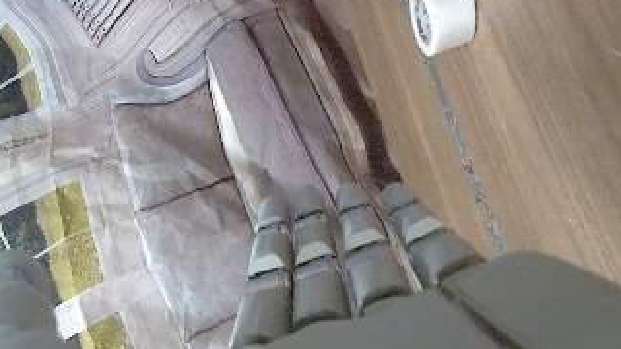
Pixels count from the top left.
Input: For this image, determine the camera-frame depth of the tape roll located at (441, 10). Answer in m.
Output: approx. 0.268 m
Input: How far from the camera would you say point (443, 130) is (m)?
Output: approx. 0.381 m
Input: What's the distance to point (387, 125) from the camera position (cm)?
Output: approx. 59.0 cm
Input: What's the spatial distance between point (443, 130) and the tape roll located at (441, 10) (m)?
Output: approx. 0.130 m
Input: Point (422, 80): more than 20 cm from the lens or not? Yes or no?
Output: yes
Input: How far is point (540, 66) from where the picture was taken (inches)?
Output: approx. 8.6 in
